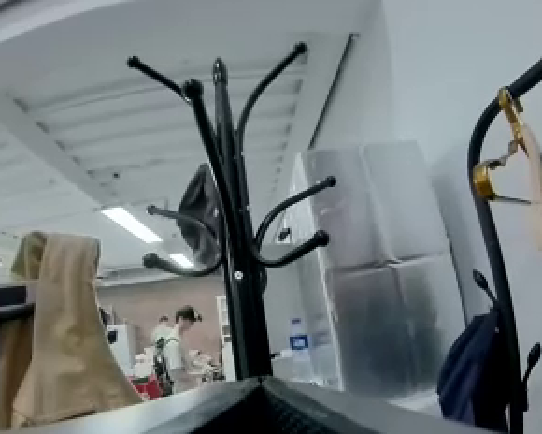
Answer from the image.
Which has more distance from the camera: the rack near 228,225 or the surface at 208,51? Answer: the surface at 208,51
